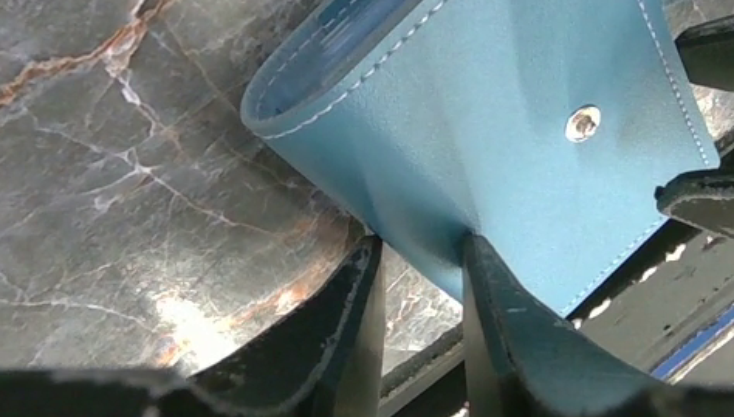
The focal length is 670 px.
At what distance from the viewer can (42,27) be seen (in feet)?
0.337

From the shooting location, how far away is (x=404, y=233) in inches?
5.26

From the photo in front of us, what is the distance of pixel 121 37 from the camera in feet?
0.355

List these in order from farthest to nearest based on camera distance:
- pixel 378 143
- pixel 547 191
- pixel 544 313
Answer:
pixel 547 191 → pixel 378 143 → pixel 544 313

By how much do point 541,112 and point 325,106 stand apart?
0.045 m

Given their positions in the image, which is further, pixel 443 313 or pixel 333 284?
pixel 443 313

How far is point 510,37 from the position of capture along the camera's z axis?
0.378 feet

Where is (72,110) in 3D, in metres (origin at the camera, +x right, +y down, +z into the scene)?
(-0.047, -0.016, 0.111)

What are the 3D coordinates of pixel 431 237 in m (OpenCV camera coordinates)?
(0.013, 0.006, 0.137)

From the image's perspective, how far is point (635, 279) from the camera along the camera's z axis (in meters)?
0.215

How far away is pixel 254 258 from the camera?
14.2cm

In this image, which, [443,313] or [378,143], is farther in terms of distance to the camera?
[443,313]

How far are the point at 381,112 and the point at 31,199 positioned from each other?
59 millimetres

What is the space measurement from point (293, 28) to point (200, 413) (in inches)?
3.71

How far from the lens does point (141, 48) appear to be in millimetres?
110

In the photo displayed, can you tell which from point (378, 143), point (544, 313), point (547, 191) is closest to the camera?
point (544, 313)

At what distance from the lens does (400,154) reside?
0.395 feet

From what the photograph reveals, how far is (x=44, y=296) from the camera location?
0.127 metres

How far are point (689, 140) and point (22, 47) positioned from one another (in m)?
0.135

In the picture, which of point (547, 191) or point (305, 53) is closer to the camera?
point (305, 53)

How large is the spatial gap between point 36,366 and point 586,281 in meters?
0.121

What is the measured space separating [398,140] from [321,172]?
0.015 metres

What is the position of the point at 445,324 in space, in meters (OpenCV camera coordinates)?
(0.022, 0.031, 0.183)
